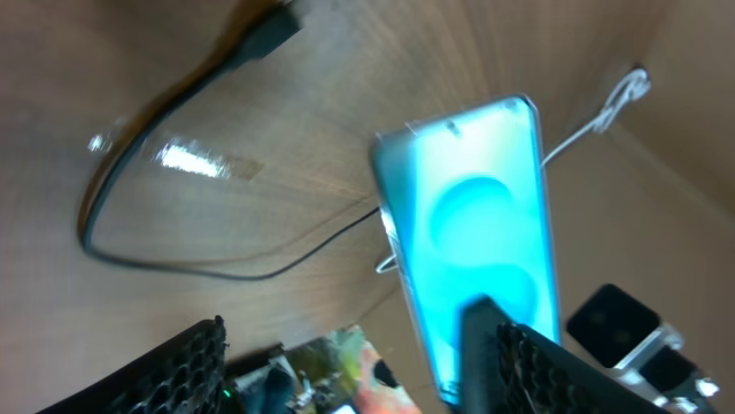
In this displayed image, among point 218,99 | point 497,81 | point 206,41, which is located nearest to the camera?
point 206,41

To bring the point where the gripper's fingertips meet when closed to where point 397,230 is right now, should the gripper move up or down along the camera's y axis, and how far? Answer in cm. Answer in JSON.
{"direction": "up", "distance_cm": 2.4}

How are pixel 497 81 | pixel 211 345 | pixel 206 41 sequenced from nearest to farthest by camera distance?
1. pixel 211 345
2. pixel 206 41
3. pixel 497 81

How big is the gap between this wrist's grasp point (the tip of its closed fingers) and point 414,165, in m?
0.07

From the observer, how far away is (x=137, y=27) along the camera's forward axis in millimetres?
122

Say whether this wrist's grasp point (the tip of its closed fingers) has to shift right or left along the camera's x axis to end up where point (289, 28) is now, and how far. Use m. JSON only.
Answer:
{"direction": "left", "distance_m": 0.030}

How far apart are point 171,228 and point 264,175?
0.06m

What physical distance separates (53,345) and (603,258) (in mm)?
892

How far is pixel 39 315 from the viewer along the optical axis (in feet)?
0.68

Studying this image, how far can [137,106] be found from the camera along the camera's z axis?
0.14 meters

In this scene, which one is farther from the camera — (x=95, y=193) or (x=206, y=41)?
(x=95, y=193)

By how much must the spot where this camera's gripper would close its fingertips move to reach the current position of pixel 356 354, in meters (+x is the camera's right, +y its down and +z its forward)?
(-0.077, 0.944, 2.387)

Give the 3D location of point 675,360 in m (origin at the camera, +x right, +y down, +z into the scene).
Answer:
(0.158, 0.078, 0.189)

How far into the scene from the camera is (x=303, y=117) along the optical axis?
0.21 meters

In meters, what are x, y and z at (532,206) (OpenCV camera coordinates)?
(0.072, -0.001, 0.162)

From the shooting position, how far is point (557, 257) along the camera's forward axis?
2.698 feet

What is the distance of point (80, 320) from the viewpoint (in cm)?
23.5

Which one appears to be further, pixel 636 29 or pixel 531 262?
pixel 636 29

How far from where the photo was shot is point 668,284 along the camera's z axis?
29.01 inches

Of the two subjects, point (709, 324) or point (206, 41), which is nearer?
point (206, 41)

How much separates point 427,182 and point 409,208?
0.01 m

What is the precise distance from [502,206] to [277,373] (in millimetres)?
586

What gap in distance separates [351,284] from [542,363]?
0.54m

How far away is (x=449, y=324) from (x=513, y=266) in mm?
40

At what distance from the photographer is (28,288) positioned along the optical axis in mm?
186

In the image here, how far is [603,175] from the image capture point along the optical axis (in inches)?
31.33

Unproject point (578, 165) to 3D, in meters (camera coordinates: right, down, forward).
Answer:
(0.464, -0.095, 0.818)
